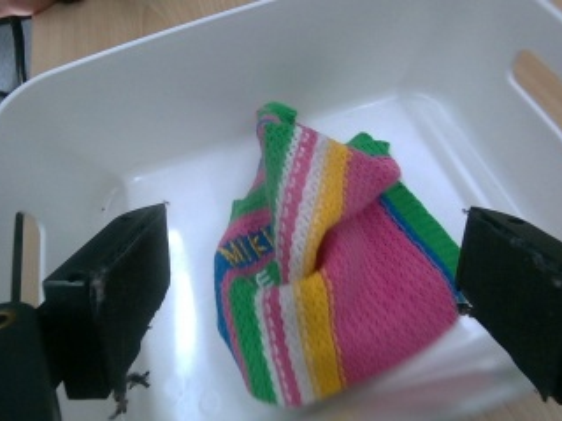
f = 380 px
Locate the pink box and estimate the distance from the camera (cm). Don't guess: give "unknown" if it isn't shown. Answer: unknown
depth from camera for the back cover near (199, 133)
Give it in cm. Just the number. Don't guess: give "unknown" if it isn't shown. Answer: unknown
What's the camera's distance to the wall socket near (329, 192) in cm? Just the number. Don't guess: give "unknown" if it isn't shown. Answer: unknown
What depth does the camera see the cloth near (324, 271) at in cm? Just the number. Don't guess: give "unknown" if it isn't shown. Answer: 17.8
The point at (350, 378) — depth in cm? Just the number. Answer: 18.7
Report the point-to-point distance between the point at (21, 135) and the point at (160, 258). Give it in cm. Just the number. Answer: 16.2
